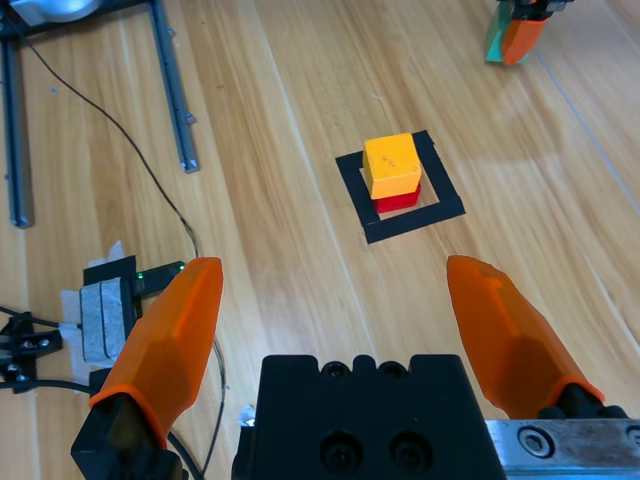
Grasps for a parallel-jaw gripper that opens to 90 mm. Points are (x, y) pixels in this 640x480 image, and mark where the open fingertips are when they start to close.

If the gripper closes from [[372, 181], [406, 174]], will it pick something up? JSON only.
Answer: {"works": false, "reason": "too_narrow"}

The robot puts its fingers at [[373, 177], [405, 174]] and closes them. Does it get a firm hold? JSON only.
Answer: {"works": false, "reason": "too_narrow"}

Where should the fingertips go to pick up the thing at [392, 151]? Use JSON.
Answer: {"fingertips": [[355, 181], [423, 168]]}

